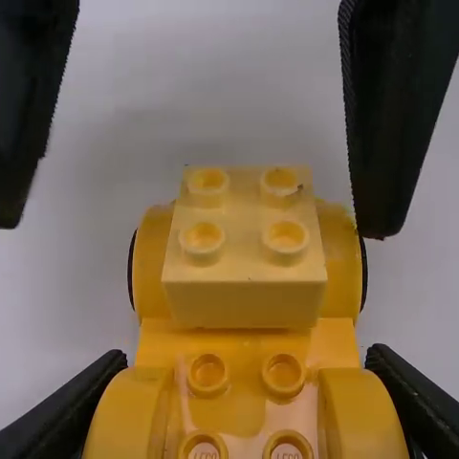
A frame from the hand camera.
Input: What's the straight-line gap from fingertip to the paler block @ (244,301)?
(a) 122 millimetres (b) 12 millimetres (c) 26 millimetres (d) 56 millimetres
Output: c
